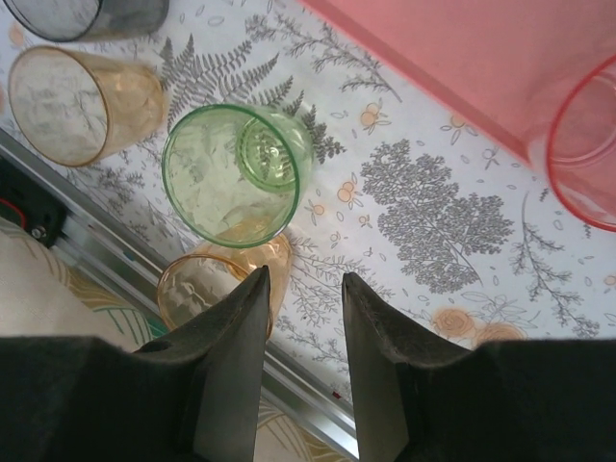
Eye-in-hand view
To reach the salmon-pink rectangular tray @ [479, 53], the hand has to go right.
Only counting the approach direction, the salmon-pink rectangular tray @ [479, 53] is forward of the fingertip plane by 15.7 cm.
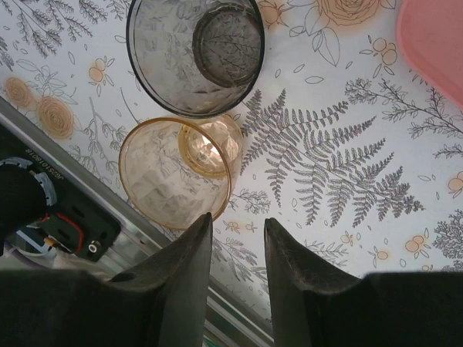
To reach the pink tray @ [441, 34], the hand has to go right.
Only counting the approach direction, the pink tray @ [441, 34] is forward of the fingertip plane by 11.0 cm.
